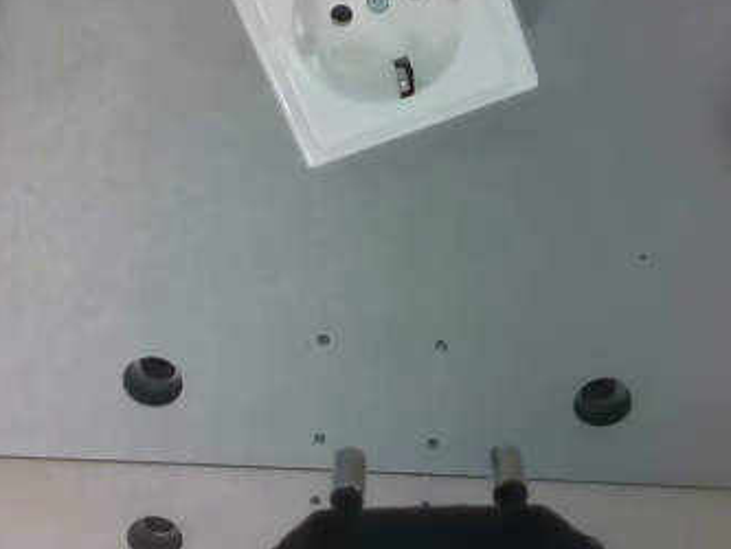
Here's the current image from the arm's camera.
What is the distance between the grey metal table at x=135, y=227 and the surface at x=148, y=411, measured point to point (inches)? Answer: Around 2.5 in.
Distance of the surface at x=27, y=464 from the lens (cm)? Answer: Around 43.0 cm.
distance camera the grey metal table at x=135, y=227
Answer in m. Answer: Around 0.391 m.
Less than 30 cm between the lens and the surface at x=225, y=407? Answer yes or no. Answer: No.
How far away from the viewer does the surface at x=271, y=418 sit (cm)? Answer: Around 42.1 cm.
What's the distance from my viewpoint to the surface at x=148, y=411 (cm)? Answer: Around 42.0 cm.
